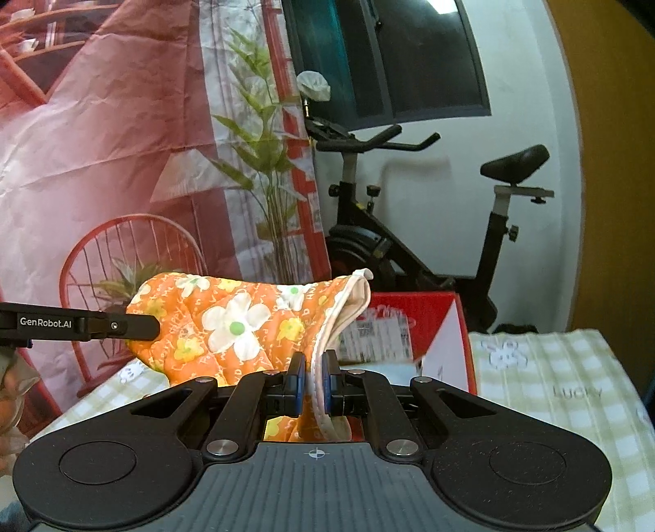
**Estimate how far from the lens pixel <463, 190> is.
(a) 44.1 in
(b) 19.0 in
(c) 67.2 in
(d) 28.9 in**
(a) 44.1 in

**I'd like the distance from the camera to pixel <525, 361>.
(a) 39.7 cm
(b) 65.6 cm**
(a) 39.7 cm

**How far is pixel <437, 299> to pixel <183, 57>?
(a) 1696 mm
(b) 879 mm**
(b) 879 mm

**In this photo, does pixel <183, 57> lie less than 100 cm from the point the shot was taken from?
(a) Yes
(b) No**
(a) Yes

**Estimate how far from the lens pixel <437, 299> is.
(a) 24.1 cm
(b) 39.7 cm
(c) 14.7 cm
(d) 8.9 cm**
(b) 39.7 cm

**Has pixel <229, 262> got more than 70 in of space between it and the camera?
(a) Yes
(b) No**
(b) No

